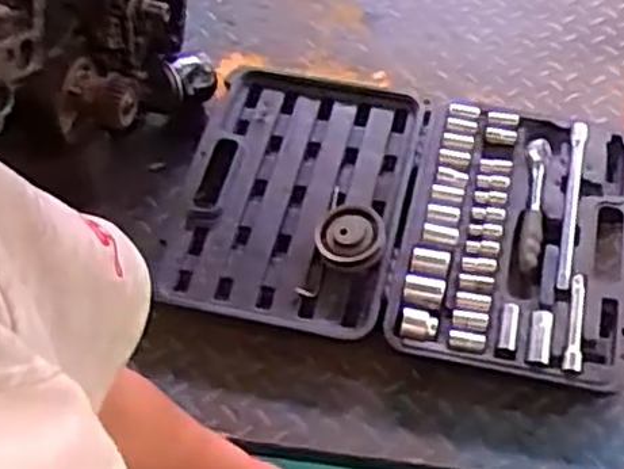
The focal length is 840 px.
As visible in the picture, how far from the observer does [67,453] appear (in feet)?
1.040

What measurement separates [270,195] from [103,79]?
248 mm

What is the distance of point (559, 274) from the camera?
36.99 inches

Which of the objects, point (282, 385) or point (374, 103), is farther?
point (374, 103)

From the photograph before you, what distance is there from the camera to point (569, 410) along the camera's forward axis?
35.22 inches

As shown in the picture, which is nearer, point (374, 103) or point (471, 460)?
point (471, 460)

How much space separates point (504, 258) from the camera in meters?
0.959

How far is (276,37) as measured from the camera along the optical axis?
3.959 feet

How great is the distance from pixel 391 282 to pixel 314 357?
0.121 metres

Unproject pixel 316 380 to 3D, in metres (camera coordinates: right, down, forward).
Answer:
(0.005, 0.162, 0.935)

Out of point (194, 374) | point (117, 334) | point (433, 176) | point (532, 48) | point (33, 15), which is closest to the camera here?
point (117, 334)

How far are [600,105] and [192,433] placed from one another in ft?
2.493

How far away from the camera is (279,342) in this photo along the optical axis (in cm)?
94.5

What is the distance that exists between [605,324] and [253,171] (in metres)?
0.470

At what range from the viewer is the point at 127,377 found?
1.794ft

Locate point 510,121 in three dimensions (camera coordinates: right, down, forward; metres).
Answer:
(0.253, -0.144, 1.061)

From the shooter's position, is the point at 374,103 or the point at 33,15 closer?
the point at 33,15

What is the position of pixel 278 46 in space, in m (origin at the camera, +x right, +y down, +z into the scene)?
(-0.048, -0.268, 1.204)

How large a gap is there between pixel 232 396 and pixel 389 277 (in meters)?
0.219

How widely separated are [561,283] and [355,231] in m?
0.239

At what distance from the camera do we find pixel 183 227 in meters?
1.015

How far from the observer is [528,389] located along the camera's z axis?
0.888 metres

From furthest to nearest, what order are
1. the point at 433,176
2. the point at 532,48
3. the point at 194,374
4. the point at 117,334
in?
the point at 532,48, the point at 433,176, the point at 194,374, the point at 117,334
